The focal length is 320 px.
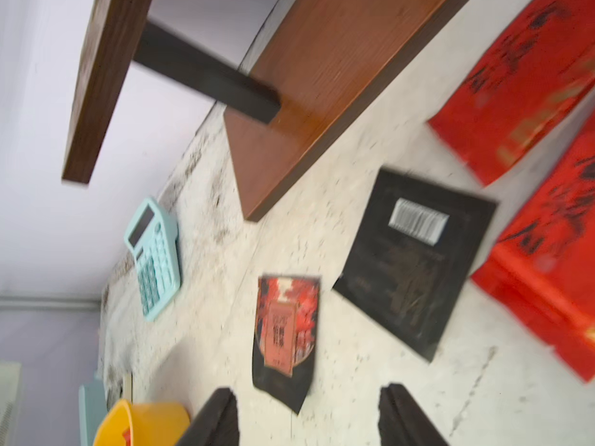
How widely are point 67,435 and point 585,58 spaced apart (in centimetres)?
96.6

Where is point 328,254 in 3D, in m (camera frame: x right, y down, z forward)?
(0.024, 0.022, 0.248)

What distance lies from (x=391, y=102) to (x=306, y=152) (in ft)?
0.247

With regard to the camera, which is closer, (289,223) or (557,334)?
(557,334)

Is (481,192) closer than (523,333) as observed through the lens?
No

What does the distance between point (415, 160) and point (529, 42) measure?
77mm

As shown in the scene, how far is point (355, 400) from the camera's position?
20.8cm

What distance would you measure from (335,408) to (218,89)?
0.244 meters

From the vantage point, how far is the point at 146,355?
1.657 ft

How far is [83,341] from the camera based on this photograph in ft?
2.618

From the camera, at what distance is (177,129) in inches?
18.62

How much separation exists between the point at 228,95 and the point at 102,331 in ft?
2.199

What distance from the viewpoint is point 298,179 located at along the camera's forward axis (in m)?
0.289

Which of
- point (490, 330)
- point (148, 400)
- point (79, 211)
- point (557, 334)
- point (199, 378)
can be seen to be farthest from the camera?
point (79, 211)

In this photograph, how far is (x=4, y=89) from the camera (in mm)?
377

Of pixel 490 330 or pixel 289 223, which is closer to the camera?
pixel 490 330

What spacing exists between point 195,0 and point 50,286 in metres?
0.708

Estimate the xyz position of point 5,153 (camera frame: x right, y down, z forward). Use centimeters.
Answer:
(-39.6, -8.8, 44.6)

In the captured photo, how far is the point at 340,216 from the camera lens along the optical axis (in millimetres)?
245

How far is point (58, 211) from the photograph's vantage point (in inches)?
21.96

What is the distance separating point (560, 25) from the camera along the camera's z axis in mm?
144

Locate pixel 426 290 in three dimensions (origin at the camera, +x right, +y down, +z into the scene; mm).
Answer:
(73, 36, 181)

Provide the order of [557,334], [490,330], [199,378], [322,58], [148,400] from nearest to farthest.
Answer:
[557,334] → [490,330] → [322,58] → [199,378] → [148,400]
